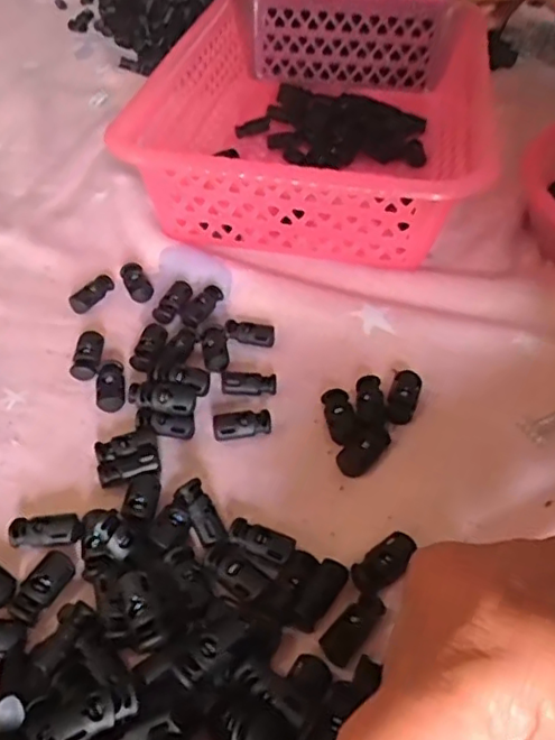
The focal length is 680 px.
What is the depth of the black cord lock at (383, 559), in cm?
26.8
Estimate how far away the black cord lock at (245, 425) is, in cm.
32.1
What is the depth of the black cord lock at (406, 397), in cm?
32.9
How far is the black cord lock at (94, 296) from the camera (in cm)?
39.4
